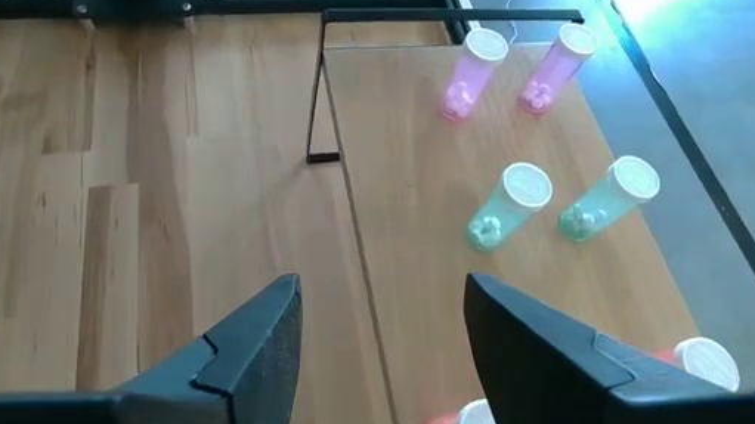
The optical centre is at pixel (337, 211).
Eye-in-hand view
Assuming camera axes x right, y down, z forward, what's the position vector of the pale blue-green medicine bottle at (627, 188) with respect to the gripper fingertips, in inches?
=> (5.4, -1.2, 5.6)
